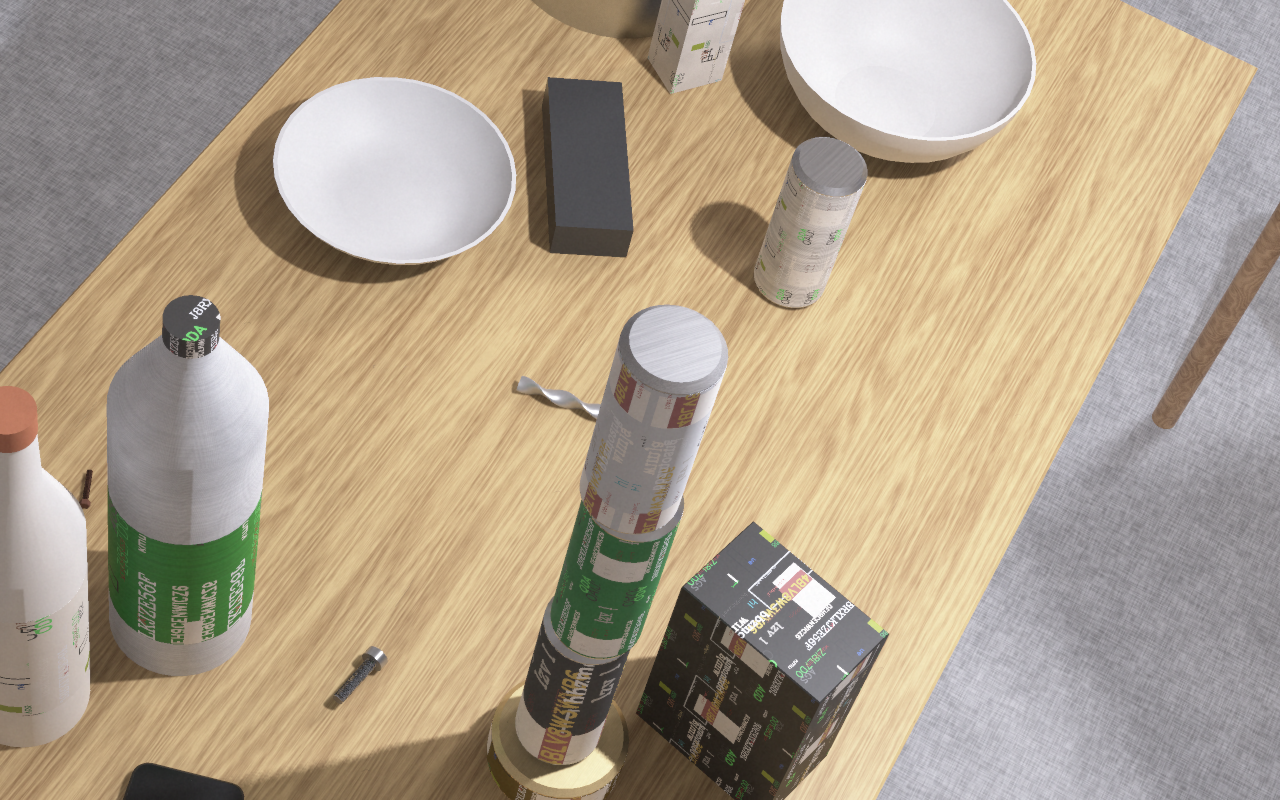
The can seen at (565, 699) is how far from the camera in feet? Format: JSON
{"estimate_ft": 4.6}
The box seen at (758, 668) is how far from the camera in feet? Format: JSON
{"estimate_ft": 4.6}
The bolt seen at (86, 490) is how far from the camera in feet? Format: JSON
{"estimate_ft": 5.1}
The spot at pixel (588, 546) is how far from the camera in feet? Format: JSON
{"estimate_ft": 4.2}
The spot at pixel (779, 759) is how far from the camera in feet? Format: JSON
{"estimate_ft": 4.7}
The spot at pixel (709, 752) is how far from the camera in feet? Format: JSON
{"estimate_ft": 4.9}
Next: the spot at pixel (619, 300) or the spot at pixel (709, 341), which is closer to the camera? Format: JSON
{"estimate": "spot at pixel (709, 341)"}
